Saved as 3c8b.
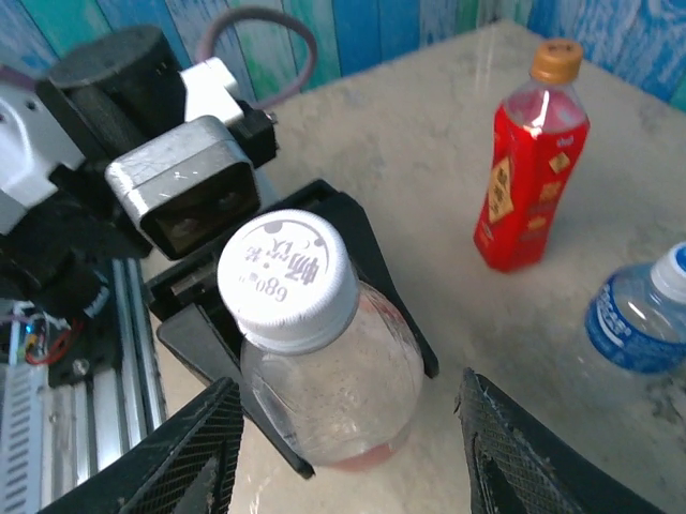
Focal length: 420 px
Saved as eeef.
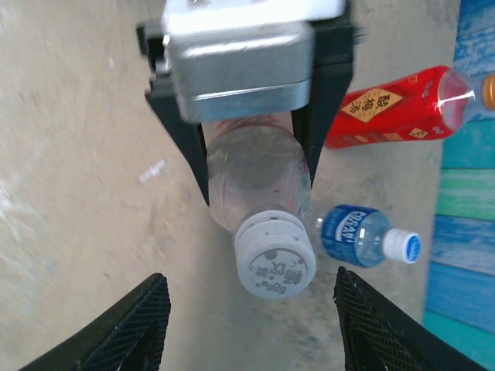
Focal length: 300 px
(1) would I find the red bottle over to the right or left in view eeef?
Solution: right
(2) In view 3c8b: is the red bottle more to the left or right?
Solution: right
